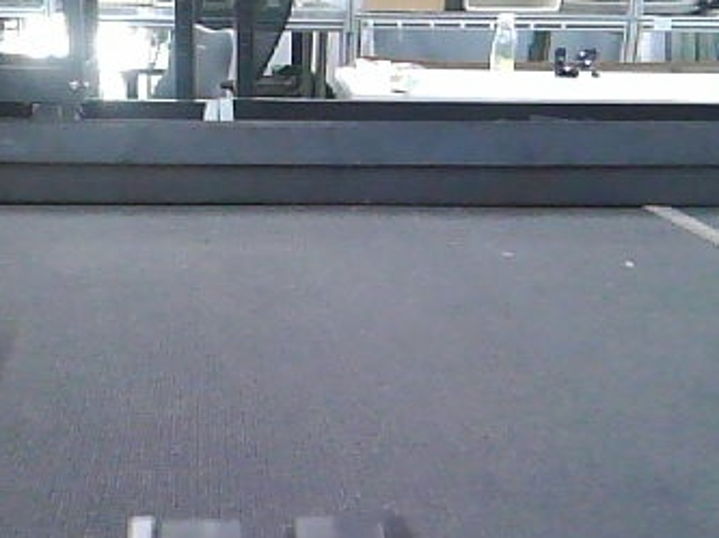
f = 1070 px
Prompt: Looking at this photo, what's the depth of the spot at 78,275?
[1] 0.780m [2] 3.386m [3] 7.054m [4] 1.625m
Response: [1] 0.780m

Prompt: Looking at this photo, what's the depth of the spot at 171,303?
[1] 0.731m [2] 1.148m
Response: [1] 0.731m

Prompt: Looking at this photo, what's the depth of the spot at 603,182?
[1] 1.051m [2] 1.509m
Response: [1] 1.051m

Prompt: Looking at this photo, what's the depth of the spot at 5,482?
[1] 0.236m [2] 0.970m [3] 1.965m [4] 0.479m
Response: [4] 0.479m

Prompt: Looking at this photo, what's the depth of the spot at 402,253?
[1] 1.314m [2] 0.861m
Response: [2] 0.861m

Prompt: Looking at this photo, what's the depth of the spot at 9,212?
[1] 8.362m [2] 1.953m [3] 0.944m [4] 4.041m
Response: [3] 0.944m

